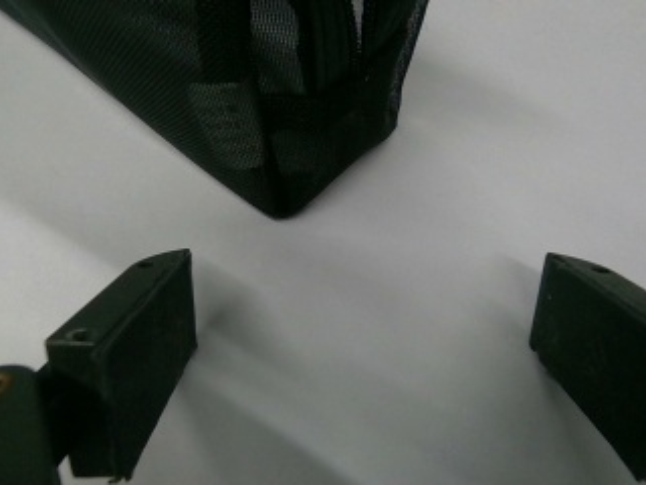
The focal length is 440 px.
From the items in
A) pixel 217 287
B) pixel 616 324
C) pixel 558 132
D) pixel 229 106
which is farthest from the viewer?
pixel 558 132

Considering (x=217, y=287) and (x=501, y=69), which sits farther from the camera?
(x=501, y=69)

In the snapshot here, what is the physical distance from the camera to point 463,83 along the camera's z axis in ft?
0.47

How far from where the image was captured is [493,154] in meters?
0.13

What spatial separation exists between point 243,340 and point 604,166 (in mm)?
113

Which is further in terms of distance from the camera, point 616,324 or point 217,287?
point 217,287

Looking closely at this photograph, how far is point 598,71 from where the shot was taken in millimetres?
147

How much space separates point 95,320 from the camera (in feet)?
0.21

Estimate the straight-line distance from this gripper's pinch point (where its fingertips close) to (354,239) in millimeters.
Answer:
10

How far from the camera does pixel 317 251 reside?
11.4 centimetres

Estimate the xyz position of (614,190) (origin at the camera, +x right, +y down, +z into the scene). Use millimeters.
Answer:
(82, -15, 124)

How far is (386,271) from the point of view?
111mm

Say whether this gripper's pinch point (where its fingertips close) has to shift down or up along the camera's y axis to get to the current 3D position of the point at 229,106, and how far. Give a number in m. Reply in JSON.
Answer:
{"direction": "up", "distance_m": 0.036}

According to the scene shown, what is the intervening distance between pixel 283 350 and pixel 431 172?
6.6cm

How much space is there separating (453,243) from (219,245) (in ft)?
0.20

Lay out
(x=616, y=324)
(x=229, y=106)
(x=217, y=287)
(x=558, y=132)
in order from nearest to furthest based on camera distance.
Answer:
(x=616, y=324)
(x=229, y=106)
(x=217, y=287)
(x=558, y=132)

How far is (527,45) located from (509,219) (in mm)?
75

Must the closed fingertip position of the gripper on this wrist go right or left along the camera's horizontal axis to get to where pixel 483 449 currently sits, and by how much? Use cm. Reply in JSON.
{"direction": "right", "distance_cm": 2.6}

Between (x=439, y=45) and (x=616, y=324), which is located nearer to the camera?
(x=616, y=324)

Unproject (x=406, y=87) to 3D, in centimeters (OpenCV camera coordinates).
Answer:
(2.7, -5.0, 14.3)

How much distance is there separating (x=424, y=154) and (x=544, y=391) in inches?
2.76

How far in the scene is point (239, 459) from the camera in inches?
3.57

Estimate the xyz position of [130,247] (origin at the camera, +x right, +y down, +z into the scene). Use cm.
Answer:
(-5.1, 0.1, 11.5)

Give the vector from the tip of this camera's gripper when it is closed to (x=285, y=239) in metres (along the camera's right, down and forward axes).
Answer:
(-0.018, -0.009, 0.004)

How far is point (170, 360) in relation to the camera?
0.08 meters

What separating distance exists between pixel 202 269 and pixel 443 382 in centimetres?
6.4

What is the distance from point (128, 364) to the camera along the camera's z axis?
0.06 meters
